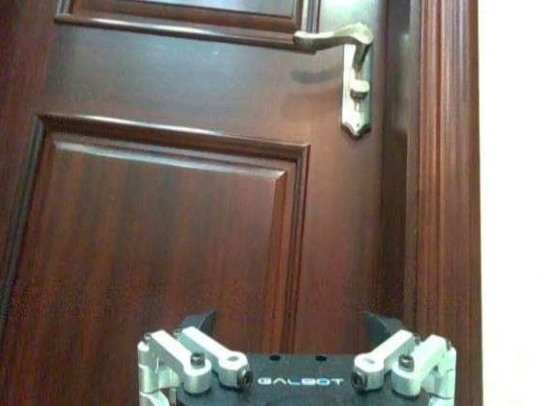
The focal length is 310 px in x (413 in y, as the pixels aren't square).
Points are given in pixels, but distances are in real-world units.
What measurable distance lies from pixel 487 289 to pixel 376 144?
20.1cm

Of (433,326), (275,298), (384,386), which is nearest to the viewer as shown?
(384,386)

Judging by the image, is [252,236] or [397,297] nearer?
[397,297]

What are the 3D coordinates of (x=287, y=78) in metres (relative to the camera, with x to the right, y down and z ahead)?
(0.026, -0.142, 0.479)

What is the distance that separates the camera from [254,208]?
1.463 feet

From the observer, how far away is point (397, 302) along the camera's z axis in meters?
0.364

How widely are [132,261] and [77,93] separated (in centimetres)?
21.8

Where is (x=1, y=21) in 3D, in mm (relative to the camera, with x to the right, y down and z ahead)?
(-427, -215, 506)

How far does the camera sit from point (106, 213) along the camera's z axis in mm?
450

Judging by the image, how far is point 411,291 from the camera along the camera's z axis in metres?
0.349

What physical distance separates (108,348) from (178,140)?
237mm

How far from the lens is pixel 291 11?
0.508 m

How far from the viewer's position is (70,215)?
17.78 inches

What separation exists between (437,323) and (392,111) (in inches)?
8.81

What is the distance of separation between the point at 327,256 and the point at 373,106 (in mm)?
183

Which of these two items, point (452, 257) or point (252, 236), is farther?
point (252, 236)

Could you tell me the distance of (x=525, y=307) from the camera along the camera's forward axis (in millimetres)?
327

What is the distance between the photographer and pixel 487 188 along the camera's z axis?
35.3 cm

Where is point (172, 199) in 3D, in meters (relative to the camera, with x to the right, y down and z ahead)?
(-0.141, -0.003, 0.451)

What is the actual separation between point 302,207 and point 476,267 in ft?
0.709

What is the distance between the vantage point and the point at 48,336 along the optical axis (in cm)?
42.5

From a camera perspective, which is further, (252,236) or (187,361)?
(252,236)

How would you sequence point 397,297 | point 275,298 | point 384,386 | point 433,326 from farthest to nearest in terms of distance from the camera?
point 275,298, point 397,297, point 433,326, point 384,386
